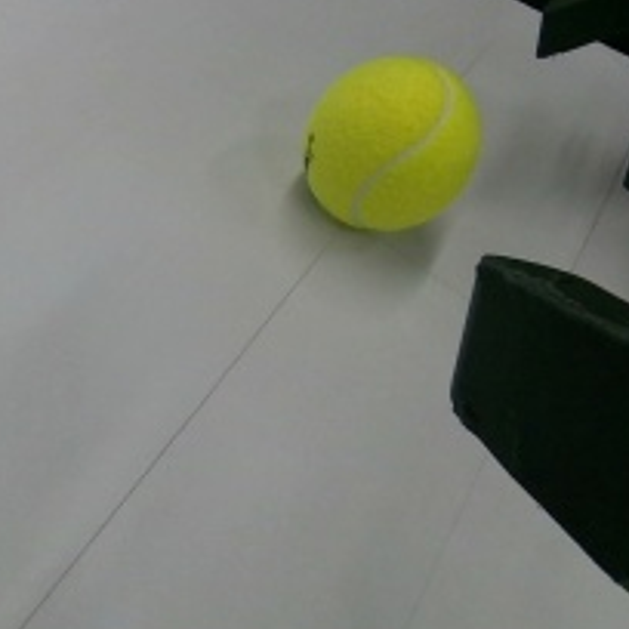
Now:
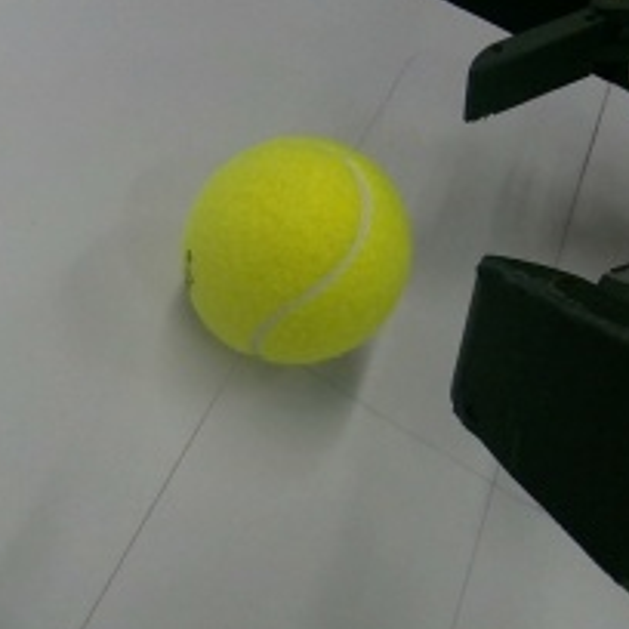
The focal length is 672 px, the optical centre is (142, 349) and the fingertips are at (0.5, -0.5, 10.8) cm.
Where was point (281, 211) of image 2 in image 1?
[385, 96]
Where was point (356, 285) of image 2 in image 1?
[438, 152]
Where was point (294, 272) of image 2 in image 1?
[393, 139]
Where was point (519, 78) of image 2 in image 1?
[584, 23]
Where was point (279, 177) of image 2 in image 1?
[385, 74]
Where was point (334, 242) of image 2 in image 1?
[424, 118]
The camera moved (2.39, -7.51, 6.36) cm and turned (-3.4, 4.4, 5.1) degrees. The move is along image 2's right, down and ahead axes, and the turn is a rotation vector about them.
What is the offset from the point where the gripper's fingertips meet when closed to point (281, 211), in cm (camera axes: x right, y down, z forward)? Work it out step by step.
Same point in image 1: (385, 96)
Lens distortion: small
With the camera's turn undone = (385, 96) rotated by (3.4, -4.4, -5.1) degrees = (308, 37)
Parallax in y = 37 - 211 = -174 px
Pixels from centre = 37 - 349 = -312 px
Depth = (focal length * move down - pixels from centre * move ahead) / parallax = (672 * (-7.51) - (-312) * 6.36) / (-174) = (-5046.72 - (-1984.32)) / (-174) = -3062.4 / (-174) = 17.6 cm
Right of the camera = (x - centre x) * depth / focal length = (281 - 142) * 17.6 / 672 = 3.6 cm
Down from the camera = (y - centre y) * depth / focal length = (211 - 349) * 17.6 / 672 = -3.6 cm
Offset = (right, down, depth) - fingertips = (3.6, -3.6, 17.6) - (0.5, -0.5, 10.8) = (3.1, -3.1, 6.8) cm
Between the fingers? no
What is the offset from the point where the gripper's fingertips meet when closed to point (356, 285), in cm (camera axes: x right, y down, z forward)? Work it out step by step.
Same point in image 1: (438, 152)
Lens distortion: small
With the camera's turn undone = (438, 152) rotated by (3.4, -4.4, -5.1) degrees = (364, 91)
Parallax in y = 91 - 285 = -194 px
Pixels from centre = 91 - 349 = -258 px
Depth = (focal length * move down - pixels from centre * move ahead) / parallax = (672 * (-7.51) - (-258) * 6.36) / (-194) = (-5046.72 - (-1640.88)) / (-194) = -3405.84 / (-194) = 17.6 cm
Right of the camera = (x - centre x) * depth / focal length = (356 - 142) * 17.6 / 672 = 5.6 cm
Down from the camera = (y - centre y) * depth / focal length = (285 - 349) * 17.6 / 672 = -1.7 cm
Offset = (right, down, depth) - fingertips = (5.6, -1.7, 17.6) - (0.5, -0.5, 10.8) = (5.1, -1.2, 6.8) cm
Between the fingers? no
